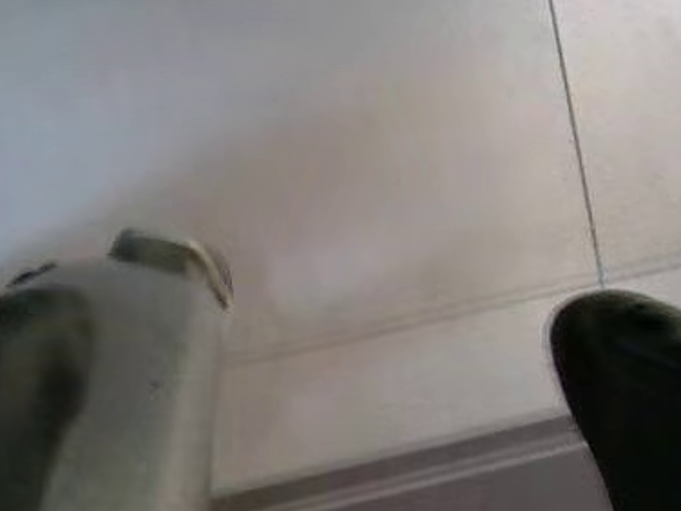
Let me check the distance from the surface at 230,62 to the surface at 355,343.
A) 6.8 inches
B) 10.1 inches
B
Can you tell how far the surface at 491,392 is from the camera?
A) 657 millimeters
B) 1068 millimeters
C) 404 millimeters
A
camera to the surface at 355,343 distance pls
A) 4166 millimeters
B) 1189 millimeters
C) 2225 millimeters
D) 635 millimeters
D
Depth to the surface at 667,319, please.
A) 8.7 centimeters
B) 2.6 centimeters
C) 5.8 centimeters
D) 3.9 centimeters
A
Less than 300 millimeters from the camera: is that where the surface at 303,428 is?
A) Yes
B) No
B
